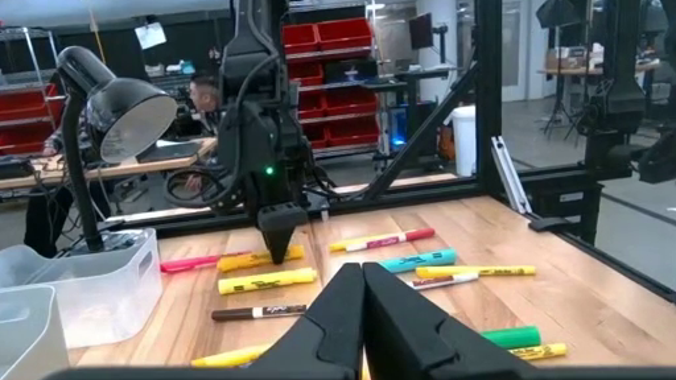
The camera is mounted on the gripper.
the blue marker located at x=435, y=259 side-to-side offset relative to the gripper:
125 mm right
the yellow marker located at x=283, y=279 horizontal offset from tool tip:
64 mm left
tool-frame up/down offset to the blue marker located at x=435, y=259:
184 mm down
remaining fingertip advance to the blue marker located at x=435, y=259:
387 mm
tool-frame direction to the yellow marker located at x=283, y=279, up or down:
down
